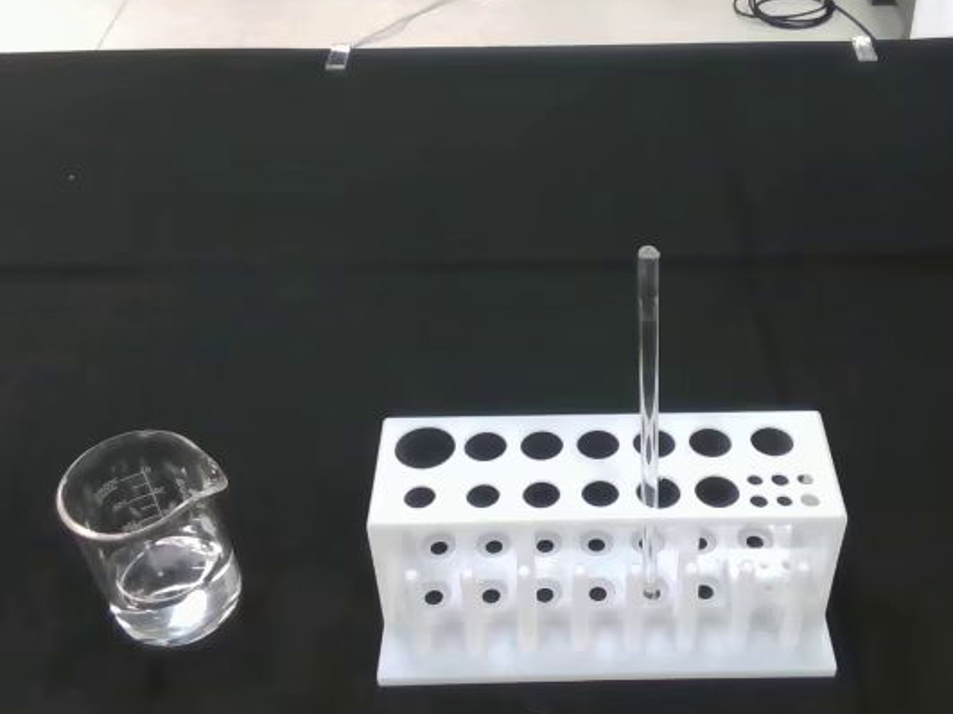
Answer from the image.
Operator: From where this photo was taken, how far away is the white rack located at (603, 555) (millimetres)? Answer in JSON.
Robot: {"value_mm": 540}
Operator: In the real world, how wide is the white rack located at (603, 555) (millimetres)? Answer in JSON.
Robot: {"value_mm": 132}
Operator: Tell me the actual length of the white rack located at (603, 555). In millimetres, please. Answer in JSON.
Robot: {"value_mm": 228}
